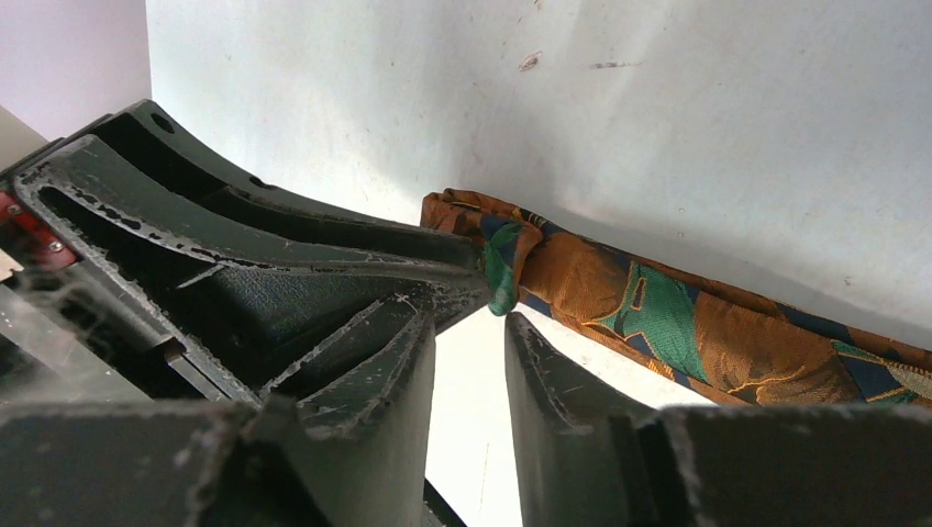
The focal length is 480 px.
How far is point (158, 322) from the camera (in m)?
0.12
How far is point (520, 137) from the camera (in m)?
0.18
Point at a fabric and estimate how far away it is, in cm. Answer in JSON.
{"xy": [729, 343], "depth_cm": 13.9}
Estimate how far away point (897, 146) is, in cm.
11.5
